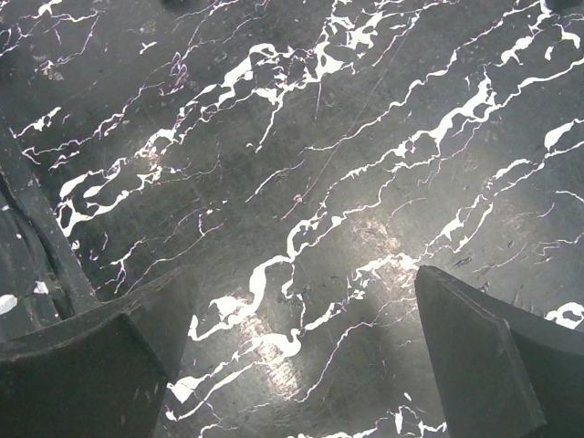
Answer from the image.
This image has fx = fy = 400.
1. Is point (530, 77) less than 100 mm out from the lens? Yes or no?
no
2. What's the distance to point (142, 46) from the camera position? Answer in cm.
33.3 cm
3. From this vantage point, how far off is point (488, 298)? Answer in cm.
10.1 cm
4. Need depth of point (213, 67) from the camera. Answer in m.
0.320 m
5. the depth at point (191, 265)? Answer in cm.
29.0 cm
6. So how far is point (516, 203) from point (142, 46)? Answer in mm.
316 mm
